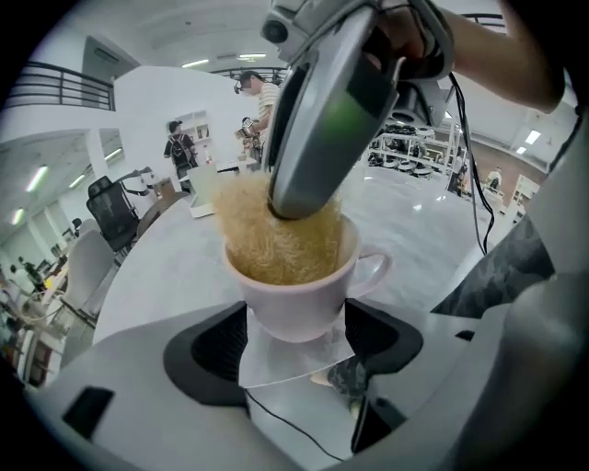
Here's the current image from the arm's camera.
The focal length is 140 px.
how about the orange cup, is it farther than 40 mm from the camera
not visible
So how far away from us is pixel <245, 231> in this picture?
86 mm
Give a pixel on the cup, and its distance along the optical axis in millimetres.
<292, 300>, 58 mm
